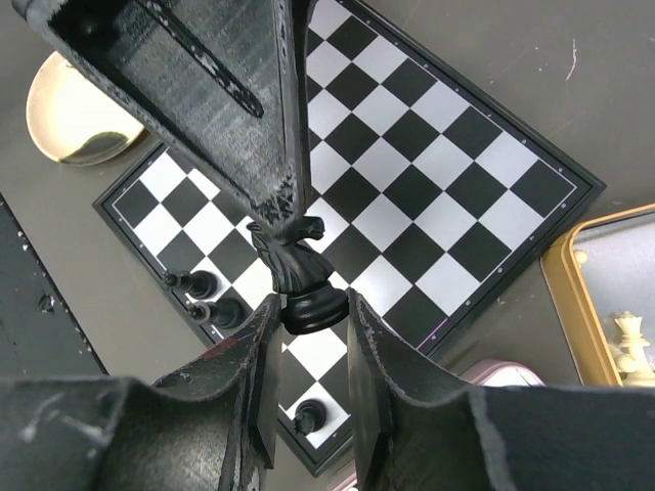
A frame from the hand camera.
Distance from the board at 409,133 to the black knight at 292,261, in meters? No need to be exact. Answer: 0.25 meters.
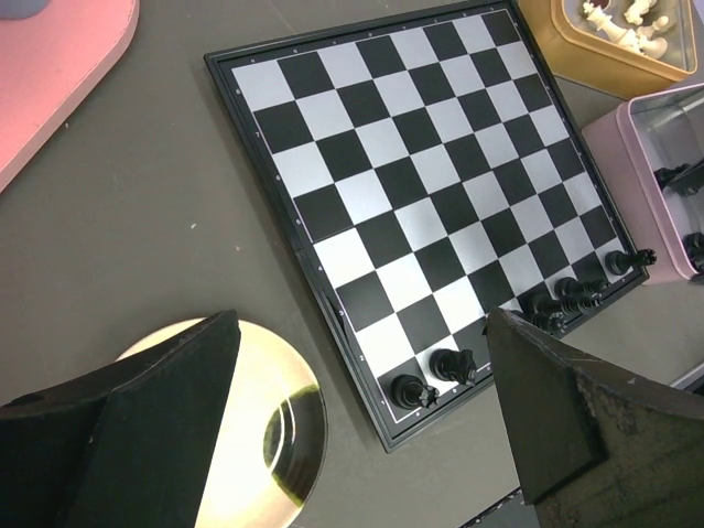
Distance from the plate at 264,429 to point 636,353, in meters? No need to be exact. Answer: 0.37 meters.
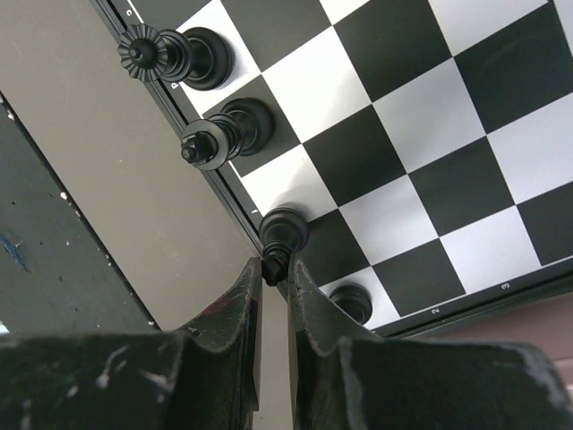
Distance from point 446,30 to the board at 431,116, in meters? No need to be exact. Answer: 0.03 meters.
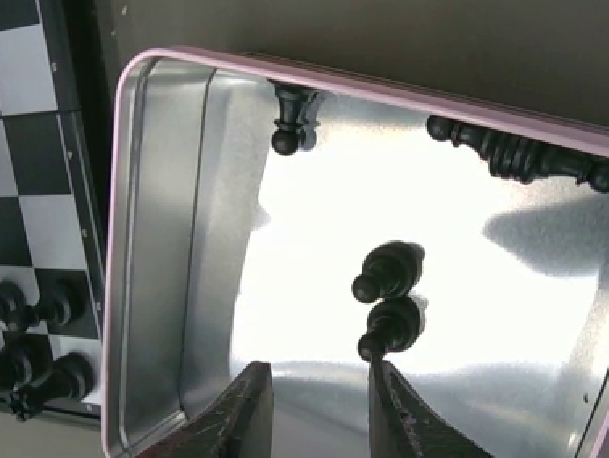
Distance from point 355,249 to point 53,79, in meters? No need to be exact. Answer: 0.15 meters.
